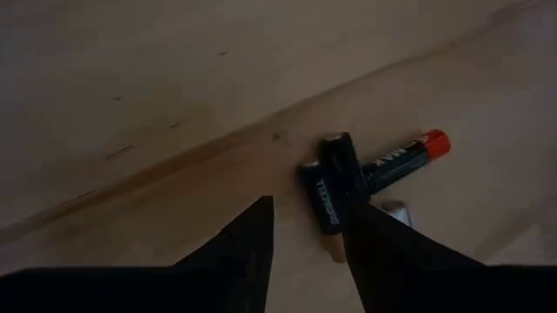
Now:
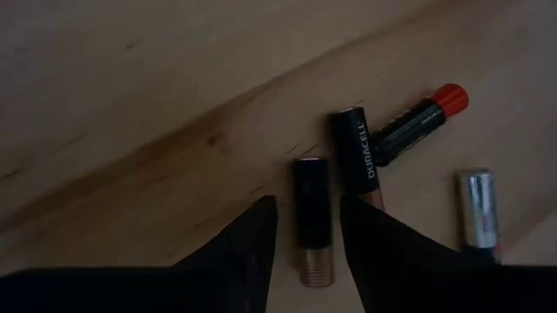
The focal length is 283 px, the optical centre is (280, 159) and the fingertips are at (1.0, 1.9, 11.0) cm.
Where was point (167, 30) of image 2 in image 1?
[249, 45]
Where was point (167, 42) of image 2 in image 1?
[248, 54]
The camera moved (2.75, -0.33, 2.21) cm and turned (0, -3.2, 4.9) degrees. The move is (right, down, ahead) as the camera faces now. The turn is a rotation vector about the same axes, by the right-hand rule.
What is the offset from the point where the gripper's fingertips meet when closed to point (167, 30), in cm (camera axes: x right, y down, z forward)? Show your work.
In image 1: (249, 45)
Lens distortion: small
Corrected for the turn = (249, 45) rotated by (0, 3.2, -4.9) degrees = (255, 48)
Shift in x = 255 − 167 = 88 px
Pixels from centre = 255 − 280 = -25 px
Depth = (focal length × move right − pixels from centre × move ahead) ÷ shift = (283 × 2.75 − (-25) × 2.21) ÷ 88 = (778.25 − (-55.25)) ÷ 88 = 833.5 ÷ 88 = 9.5 cm
Right of the camera = (x − centre x) × depth ÷ focal length = (167 − 280) × 9.5 ÷ 283 = -3.8 cm
Down from the camera = (y − centre y) × depth ÷ focal length = (30 − 159) × 9.5 ÷ 283 = -4.3 cm
Offset = (right, down, depth) − fingertips = (-3.8, -4.3, 9.5) − (1.0, 1.9, 11.0) = (-4.8, -6.2, -1.5) cm
Between the fingers? no
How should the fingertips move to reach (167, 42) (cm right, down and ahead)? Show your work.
In image 1: (248, 54)
Lens distortion: small
Corrected for the turn = (248, 54) rotated by (0, 3.2, -4.9) degrees = (255, 57)
Shift in x = 255 − 167 = 88 px
Pixels from centre = 255 − 280 = -25 px
Depth = (focal length × move right − pixels from centre × move ahead) ÷ shift = (283 × 2.75 − (-25) × 2.21) ÷ 88 = (778.25 − (-55.25)) ÷ 88 = 833.5 ÷ 88 = 9.5 cm
Right of the camera = (x − centre x) × depth ÷ focal length = (167 − 280) × 9.5 ÷ 283 = -3.8 cm
Down from the camera = (y − centre y) × depth ÷ focal length = (42 − 159) × 9.5 ÷ 283 = -3.9 cm
Offset = (right, down, depth) − fingertips = (-3.8, -3.9, 9.5) − (1.0, 1.9, 11.0) = (-4.8, -5.8, -1.5) cm
Between the fingers? no
